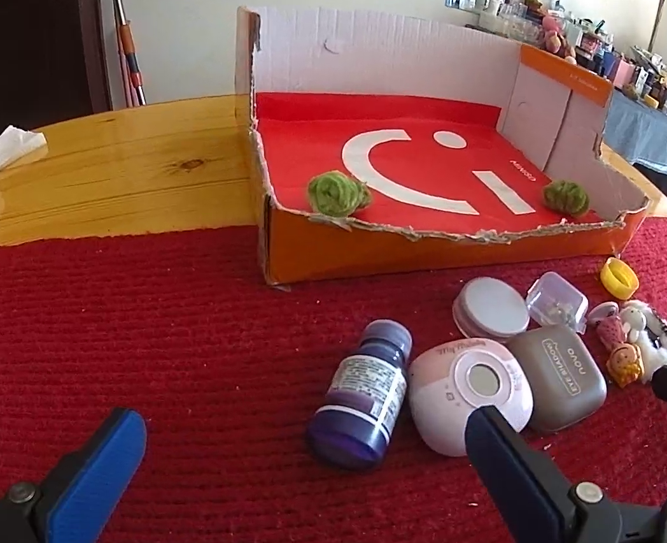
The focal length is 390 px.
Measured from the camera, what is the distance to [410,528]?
10.8cm

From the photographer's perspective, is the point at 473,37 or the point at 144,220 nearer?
the point at 144,220

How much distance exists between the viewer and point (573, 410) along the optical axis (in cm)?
13.0

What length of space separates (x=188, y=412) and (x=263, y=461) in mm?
34

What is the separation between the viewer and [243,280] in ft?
0.592

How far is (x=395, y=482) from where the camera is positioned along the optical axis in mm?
120

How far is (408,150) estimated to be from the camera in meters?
0.298

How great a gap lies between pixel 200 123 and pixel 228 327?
23.9 cm

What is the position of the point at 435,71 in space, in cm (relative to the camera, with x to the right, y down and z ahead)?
(9.9, -19.1, 32.8)

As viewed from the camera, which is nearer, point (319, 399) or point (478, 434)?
point (478, 434)

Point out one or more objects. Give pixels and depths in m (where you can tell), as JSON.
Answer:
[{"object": "white round tin", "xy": [492, 306], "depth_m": 0.171}, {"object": "orange cardboard box", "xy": [431, 252], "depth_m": 0.177}, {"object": "purple bottle", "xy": [365, 398], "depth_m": 0.121}, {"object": "brown eyeshadow case", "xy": [559, 376], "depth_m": 0.138}, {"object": "small clear plastic box", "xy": [557, 299]}, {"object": "pink round case", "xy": [470, 392], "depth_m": 0.125}]

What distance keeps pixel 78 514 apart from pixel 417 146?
317 mm

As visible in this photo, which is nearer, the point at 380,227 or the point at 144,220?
the point at 380,227

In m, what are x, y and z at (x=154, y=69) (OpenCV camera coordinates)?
(-0.540, -0.638, 1.002)

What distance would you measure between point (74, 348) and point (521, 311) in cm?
20.6

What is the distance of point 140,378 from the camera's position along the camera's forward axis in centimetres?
13.5

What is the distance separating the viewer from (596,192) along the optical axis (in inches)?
10.09

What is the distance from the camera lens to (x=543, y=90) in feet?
0.931
